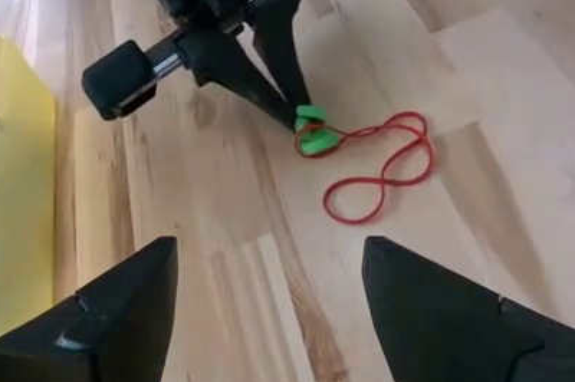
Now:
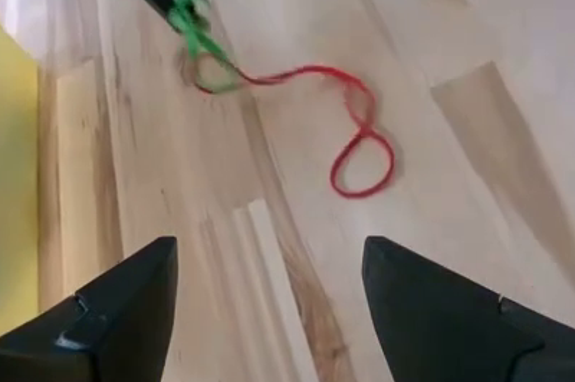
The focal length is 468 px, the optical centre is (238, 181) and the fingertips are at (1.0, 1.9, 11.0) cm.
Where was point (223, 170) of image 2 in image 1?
[234, 207]
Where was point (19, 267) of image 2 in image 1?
[37, 290]
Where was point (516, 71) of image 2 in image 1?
[496, 129]
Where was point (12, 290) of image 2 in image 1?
[29, 309]
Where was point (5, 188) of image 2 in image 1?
[26, 214]
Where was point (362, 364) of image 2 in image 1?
out of view
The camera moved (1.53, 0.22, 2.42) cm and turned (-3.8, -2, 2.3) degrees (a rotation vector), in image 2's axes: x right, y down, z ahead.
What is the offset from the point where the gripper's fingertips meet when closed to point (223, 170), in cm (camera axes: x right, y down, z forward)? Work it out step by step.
Same point in image 1: (234, 207)
Lens distortion: small
Without the rotation = (234, 207) rotated by (3.8, 2, -2.3) degrees = (251, 176)
Disparity in x = 251 − 223 = 28 px
Pixels from centre = 251 − 238 = 13 px
Depth = (focal length × move right − pixels from centre × move ahead) ÷ disparity = (468 × 1.53 − 13 × 2.42) ÷ 28 = (716.04 − 31.46) ÷ 28 = 684.58 ÷ 28 = 24.4 cm
Right of the camera = (x − centre x) × depth ÷ focal length = (223 − 238) × 24.4 ÷ 468 = -0.8 cm
Down from the camera = (y − centre y) × depth ÷ focal length = (170 − 181) × 24.4 ÷ 468 = -0.6 cm
Offset = (right, down, depth) − fingertips = (-0.8, -0.6, 24.4) − (1.0, 1.9, 11.0) = (-1.8, -2.5, 13.4) cm
Is that point where the fingertips would close? no
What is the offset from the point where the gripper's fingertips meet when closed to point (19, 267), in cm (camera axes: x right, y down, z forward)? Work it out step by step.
Same point in image 1: (37, 290)
Lens distortion: small
Without the rotation = (37, 290) rotated by (3.8, 2, -2.3) degrees = (62, 264)
Disparity in x = 62 − 19 = 43 px
Pixels from centre = 62 − 238 = -176 px
Depth = (focal length × move right − pixels from centre × move ahead) ÷ disparity = (468 × 1.53 − (-176) × 2.42) ÷ 43 = (716.04 − (-425.92)) ÷ 43 = 1141.96 ÷ 43 = 26.6 cm
Right of the camera ≈ -12.5 cm
Down from the camera ≈ 5.0 cm
Offset = (right, down, depth) − fingertips = (-12.5, 5.0, 26.6) − (1.0, 1.9, 11.0) = (-13.5, 3.1, 15.6) cm
Is that point where the fingertips would close? no
